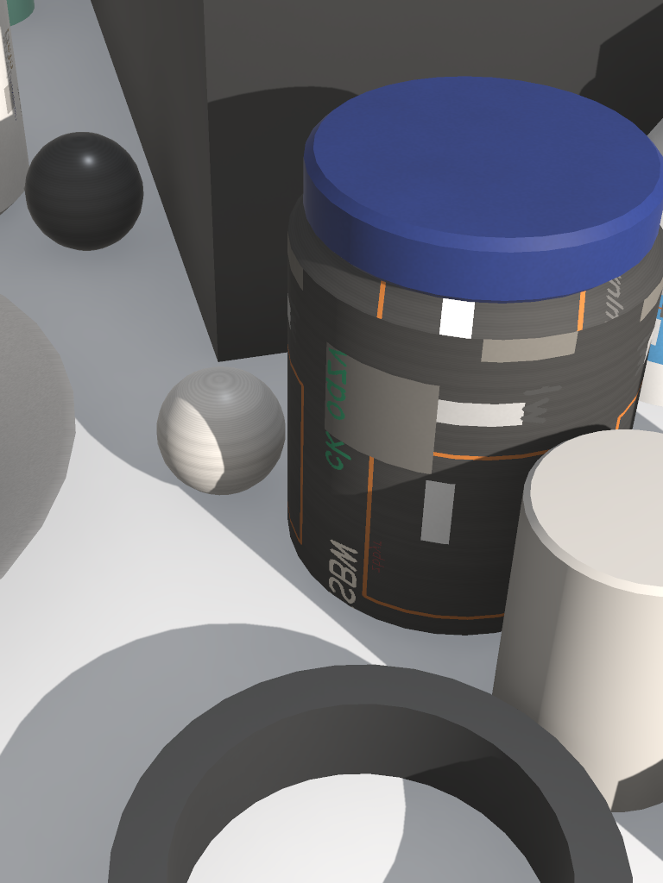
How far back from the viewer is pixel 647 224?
26.4cm

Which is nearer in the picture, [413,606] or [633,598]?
[633,598]

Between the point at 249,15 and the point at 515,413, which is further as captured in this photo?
the point at 249,15

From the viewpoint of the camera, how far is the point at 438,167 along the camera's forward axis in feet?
0.89

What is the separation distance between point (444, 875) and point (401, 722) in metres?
0.03

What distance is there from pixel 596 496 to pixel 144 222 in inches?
10.26

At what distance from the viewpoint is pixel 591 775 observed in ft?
0.90

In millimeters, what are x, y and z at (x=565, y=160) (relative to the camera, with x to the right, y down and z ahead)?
(49, -59, 276)

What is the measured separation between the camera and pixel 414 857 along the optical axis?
274 millimetres

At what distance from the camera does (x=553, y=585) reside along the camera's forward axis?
0.25m

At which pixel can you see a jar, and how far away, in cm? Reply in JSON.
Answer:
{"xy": [457, 329], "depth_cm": 26.0}

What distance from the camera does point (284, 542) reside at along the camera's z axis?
34.6cm

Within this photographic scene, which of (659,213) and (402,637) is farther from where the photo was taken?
(402,637)

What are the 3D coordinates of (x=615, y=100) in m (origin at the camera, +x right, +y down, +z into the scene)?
(0.084, -0.101, 0.387)

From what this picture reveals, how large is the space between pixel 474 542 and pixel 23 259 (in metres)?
0.23

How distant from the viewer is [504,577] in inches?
11.94

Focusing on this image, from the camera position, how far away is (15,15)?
60.7cm

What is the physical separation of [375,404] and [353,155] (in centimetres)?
5.3
